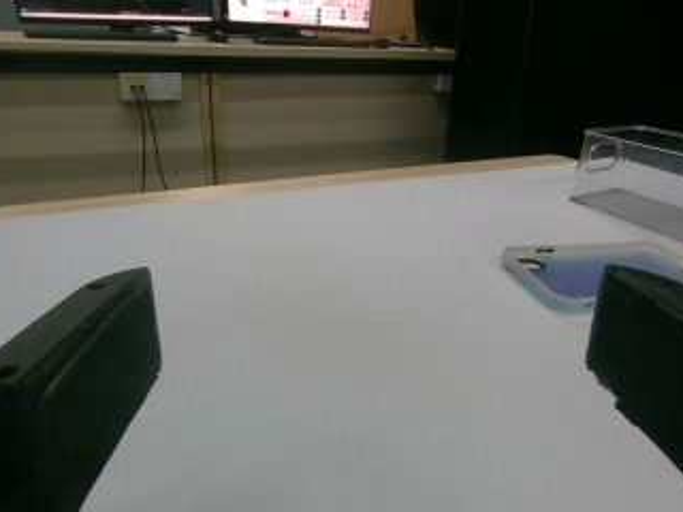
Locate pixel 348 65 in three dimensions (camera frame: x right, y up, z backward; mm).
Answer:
(24, 649, -1574)

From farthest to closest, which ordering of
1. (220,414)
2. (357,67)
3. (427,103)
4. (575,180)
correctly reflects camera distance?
(427,103) → (357,67) → (575,180) → (220,414)

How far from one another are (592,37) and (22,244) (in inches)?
54.19

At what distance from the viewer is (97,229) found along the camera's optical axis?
0.359 meters

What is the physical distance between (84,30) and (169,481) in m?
1.653

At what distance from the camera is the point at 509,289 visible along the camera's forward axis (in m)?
0.322

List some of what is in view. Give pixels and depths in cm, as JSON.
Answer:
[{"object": "phone", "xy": [577, 269], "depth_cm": 35.1}]

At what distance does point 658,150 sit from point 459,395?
1.082 feet

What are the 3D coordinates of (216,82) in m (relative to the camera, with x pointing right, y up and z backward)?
(-0.387, 0.538, -1.419)

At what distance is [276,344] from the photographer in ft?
0.824

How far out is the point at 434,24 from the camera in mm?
2071

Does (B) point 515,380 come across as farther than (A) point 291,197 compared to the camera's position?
No

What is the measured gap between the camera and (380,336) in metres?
0.264

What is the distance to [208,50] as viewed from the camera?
1.331 metres

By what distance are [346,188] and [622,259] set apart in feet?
0.833

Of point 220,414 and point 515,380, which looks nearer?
point 220,414

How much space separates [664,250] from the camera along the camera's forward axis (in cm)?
38.5

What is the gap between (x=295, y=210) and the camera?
0.423 m
